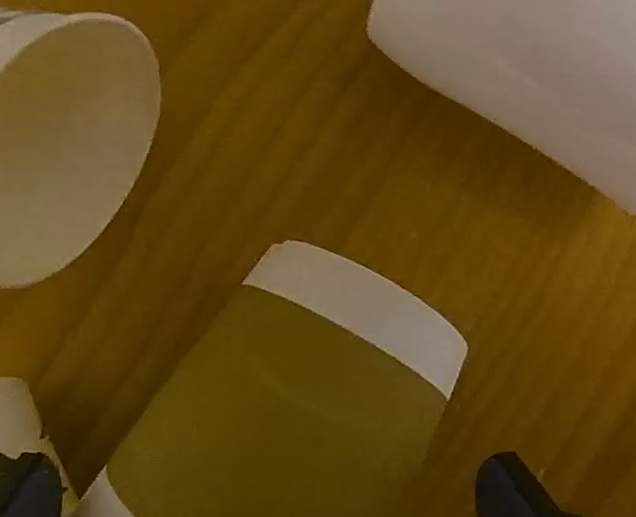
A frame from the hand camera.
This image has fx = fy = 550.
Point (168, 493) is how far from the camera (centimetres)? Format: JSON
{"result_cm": 8.7}
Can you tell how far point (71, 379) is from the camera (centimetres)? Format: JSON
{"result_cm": 14.6}
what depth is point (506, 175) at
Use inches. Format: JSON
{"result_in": 6.1}
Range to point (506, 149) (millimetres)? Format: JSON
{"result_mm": 156}
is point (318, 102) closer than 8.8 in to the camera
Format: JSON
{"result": true}
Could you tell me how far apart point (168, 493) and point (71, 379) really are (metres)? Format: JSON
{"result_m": 0.075}
